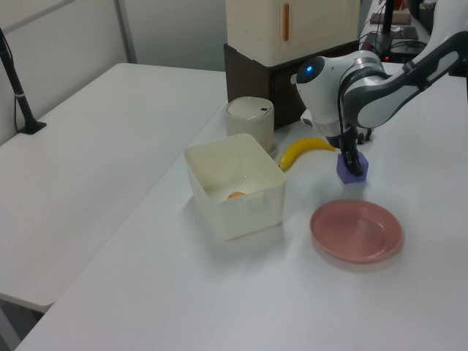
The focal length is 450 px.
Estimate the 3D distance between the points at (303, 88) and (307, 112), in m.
0.148
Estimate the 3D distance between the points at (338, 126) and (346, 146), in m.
0.081
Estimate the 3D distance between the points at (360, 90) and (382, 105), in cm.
5.1
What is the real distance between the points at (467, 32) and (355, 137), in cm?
33.6
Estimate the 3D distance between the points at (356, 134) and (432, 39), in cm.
29.5
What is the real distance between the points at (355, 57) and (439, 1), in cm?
18.0
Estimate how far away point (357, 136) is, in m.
1.059
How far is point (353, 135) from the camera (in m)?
1.046
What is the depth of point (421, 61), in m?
0.812
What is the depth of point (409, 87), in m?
0.835
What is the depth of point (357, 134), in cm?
105.8
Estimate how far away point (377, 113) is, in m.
0.858
